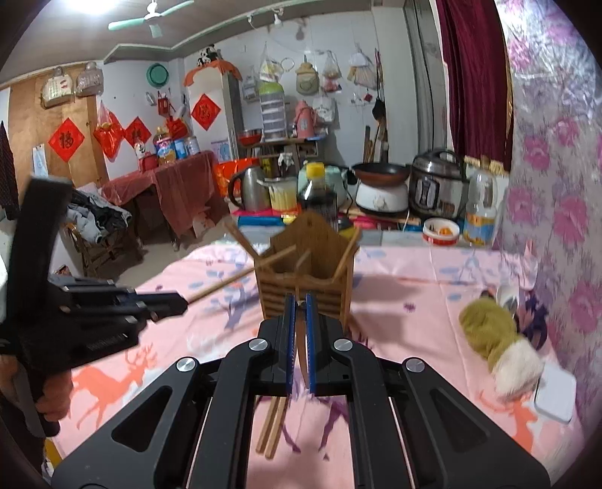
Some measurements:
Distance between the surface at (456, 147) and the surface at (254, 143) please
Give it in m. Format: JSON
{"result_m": 1.83}
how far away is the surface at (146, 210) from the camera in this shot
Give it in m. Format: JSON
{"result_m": 2.09}
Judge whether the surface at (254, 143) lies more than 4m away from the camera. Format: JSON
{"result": false}
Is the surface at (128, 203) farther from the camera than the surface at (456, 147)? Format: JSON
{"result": true}
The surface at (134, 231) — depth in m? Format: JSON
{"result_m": 1.90}
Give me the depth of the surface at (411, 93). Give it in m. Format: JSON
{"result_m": 1.67}
